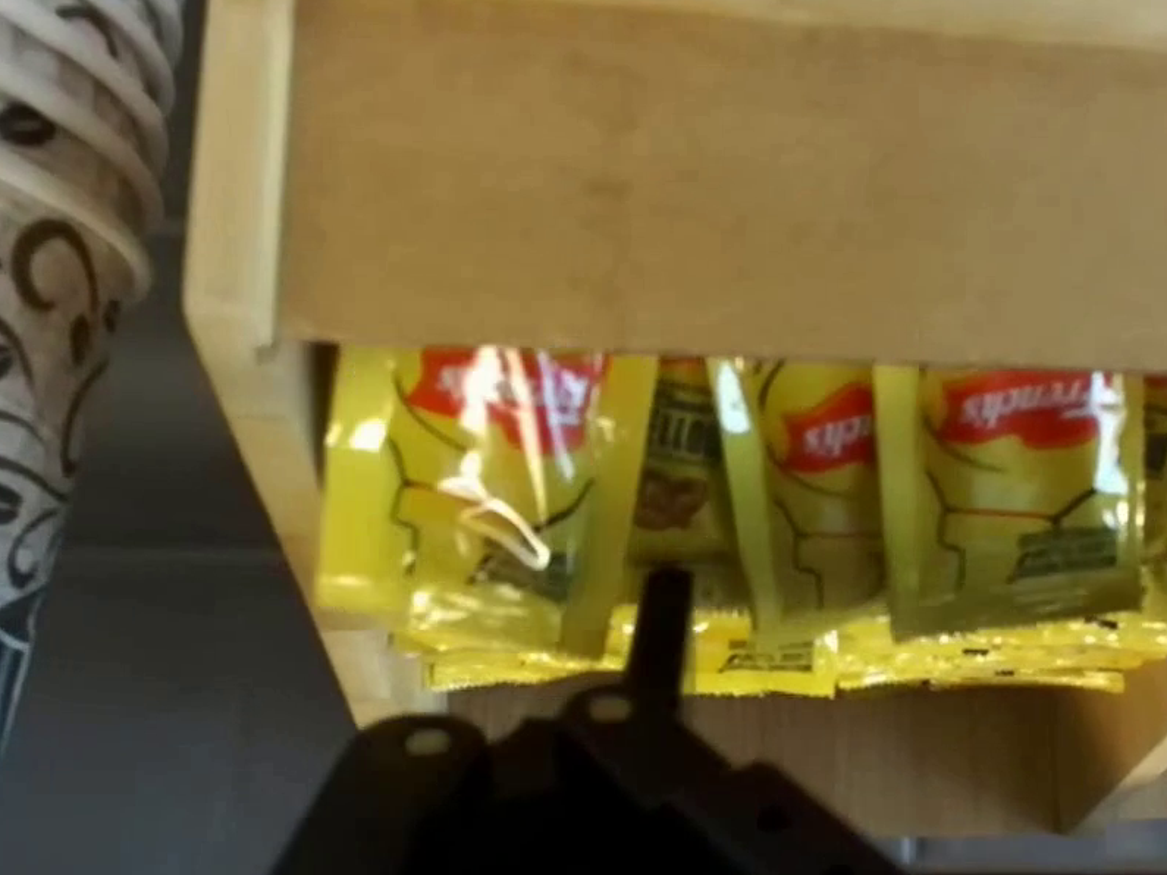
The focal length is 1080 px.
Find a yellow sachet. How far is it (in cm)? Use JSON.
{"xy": [1015, 439], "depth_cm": 14.7}
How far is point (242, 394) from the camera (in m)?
0.120
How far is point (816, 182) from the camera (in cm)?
12.7
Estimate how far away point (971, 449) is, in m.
0.147
